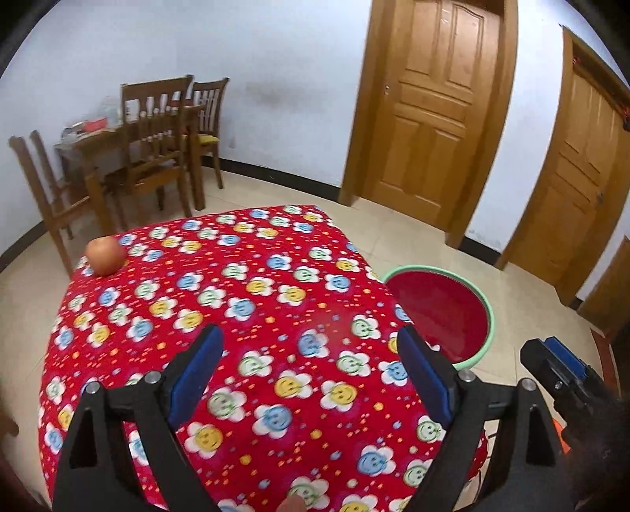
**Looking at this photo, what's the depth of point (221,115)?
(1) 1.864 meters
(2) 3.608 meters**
(1)

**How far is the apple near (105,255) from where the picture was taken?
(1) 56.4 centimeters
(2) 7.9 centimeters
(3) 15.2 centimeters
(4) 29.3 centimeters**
(4)

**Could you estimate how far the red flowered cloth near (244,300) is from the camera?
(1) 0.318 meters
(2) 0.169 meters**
(1)

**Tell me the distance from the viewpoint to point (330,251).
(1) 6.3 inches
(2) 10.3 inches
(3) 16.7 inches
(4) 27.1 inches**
(3)

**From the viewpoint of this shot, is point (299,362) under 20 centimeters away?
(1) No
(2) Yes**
(1)

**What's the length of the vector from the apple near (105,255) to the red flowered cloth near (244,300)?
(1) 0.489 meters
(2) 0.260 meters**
(2)

